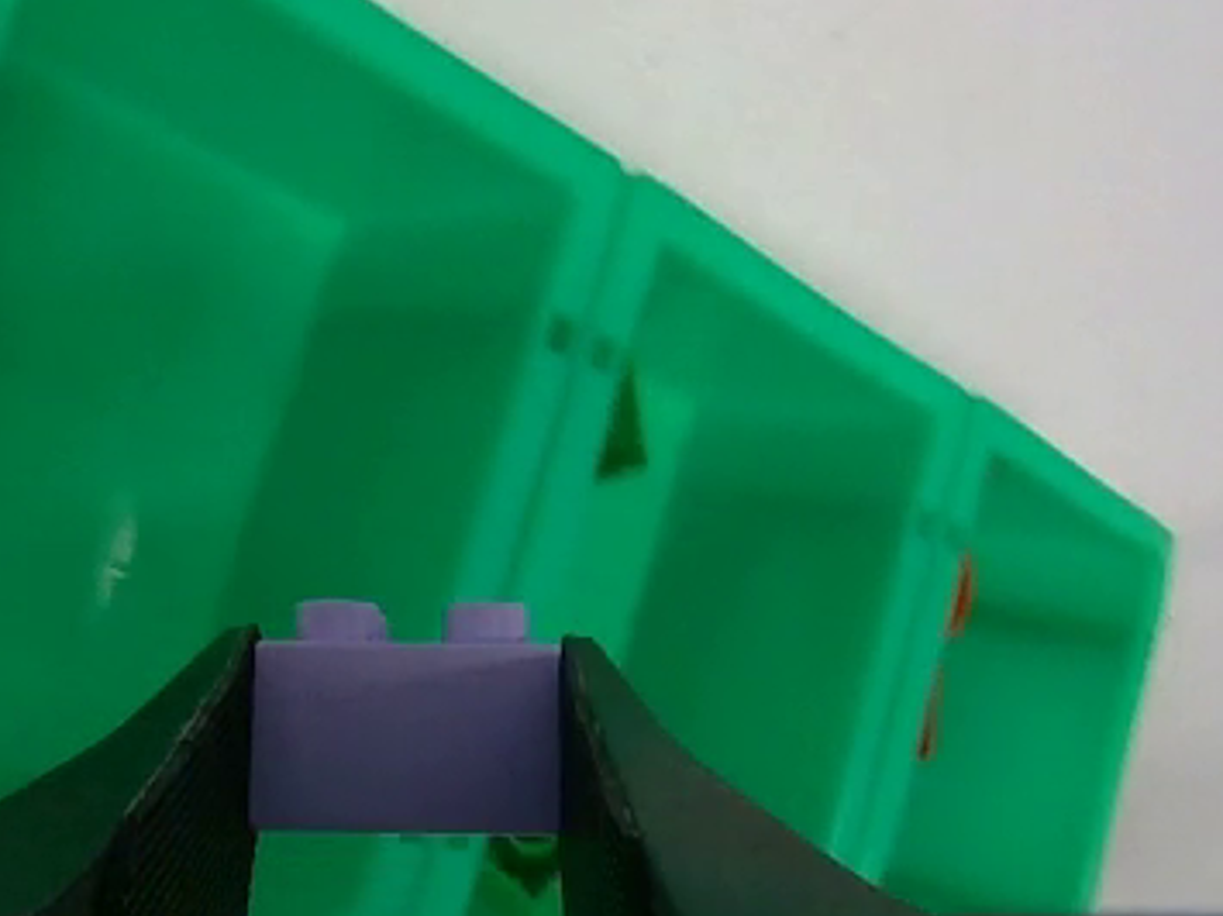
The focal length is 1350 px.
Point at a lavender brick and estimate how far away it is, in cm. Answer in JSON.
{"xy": [408, 724], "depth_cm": 13.4}
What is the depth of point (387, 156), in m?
0.246
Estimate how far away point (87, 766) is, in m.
0.104
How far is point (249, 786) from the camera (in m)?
0.132
